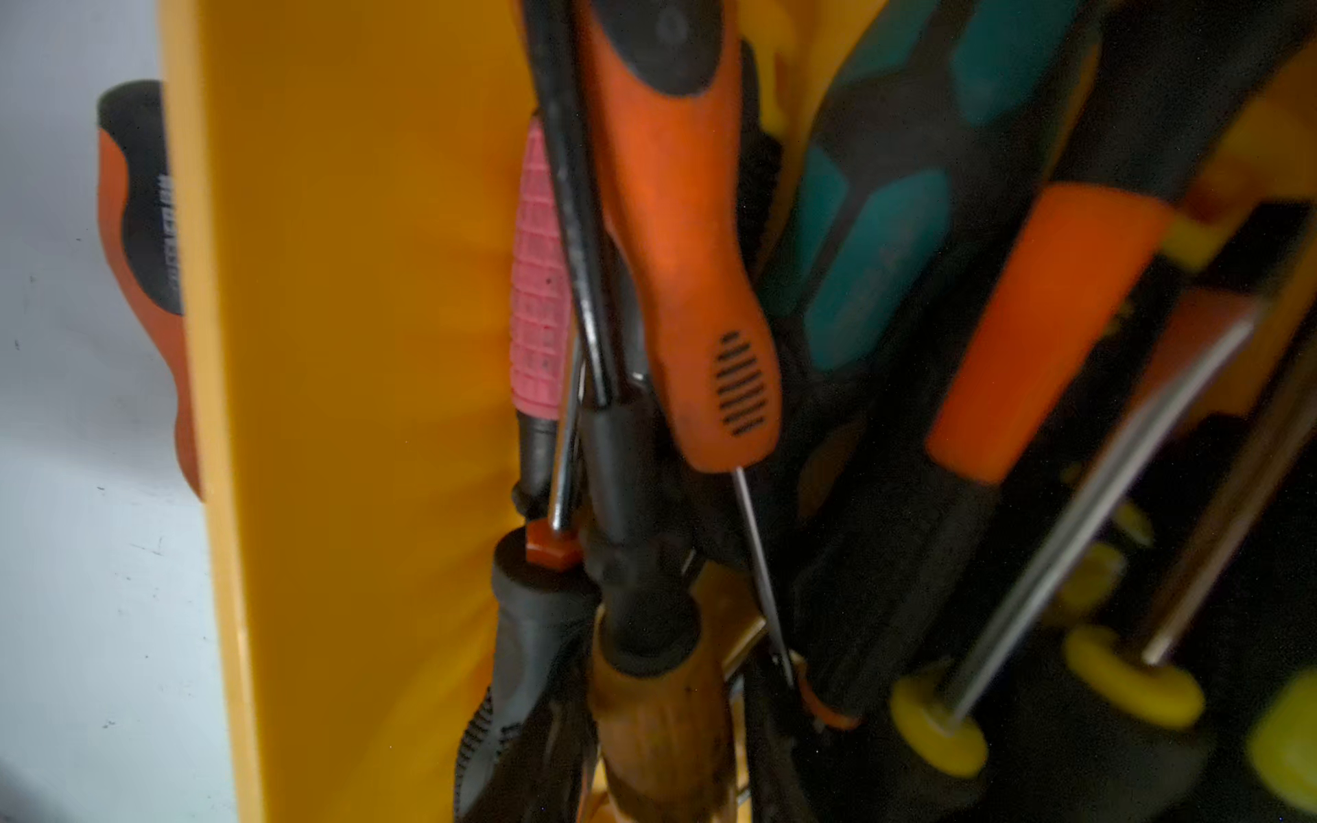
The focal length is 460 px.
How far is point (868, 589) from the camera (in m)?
0.07
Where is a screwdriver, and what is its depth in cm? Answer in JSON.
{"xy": [134, 186], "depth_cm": 9.5}
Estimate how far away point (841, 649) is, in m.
0.07
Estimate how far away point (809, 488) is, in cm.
8.5
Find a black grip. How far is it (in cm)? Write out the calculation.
Pixel: (907, 527)
Edge pixels: (810, 685), (936, 463)
Size in pixels = sqrt((936 - 810)^2 + (685 - 463)^2) = 255 px
True size ≈ 4.0 cm
Depth = focal length * true size / size in pixels = 460 * 4.0 / 255 = 7.2 cm
